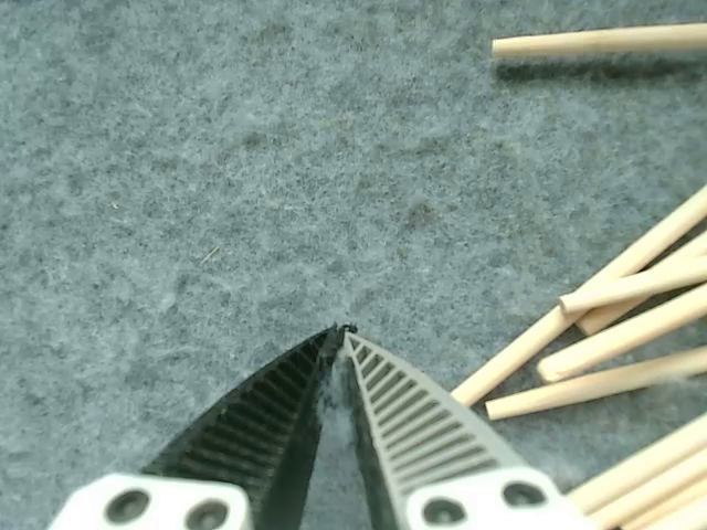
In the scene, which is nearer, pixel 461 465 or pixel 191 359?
pixel 461 465

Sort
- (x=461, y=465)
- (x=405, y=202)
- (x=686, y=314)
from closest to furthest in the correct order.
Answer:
(x=461, y=465) < (x=686, y=314) < (x=405, y=202)

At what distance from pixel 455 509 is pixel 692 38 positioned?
0.122 m

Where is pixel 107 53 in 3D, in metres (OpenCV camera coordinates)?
(-0.072, -0.062, 0.147)

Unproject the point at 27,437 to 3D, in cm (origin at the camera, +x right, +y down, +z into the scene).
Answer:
(-9.1, 4.9, 14.0)

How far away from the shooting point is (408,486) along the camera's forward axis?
0.079 metres

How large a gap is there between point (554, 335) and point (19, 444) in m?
0.147

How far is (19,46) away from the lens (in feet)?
0.497

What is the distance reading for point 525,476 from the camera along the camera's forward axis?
0.075 metres

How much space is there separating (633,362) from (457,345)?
0.136ft

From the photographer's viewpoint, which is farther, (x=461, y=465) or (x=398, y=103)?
(x=398, y=103)

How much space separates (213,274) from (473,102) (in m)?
0.084

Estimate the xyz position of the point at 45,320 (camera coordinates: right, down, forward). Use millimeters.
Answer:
(-87, 16, 142)

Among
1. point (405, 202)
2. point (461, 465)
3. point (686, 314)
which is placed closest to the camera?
point (461, 465)

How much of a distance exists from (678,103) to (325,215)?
94 millimetres

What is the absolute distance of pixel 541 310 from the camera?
0.412 ft

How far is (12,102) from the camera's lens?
0.492 ft

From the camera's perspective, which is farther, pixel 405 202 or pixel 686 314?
pixel 405 202

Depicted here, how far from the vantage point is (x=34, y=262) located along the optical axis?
144 mm

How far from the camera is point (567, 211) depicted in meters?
0.127

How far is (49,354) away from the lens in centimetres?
14.1

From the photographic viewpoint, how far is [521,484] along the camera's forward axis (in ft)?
0.243
